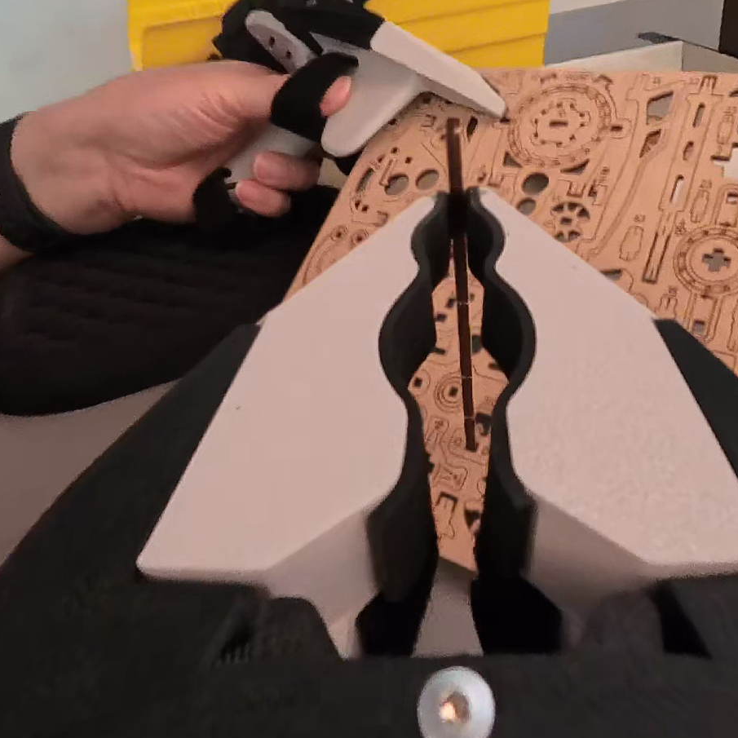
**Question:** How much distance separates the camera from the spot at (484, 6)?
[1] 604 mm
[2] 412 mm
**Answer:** 2

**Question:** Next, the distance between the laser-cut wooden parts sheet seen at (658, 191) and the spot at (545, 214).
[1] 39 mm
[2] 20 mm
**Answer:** 1

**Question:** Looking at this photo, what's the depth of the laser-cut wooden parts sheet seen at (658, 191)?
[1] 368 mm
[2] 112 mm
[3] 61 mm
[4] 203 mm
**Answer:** 4

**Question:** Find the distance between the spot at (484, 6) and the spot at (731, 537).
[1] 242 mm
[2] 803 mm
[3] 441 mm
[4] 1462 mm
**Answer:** 3

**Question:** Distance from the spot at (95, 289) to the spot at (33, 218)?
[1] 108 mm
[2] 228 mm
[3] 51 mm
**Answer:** 3

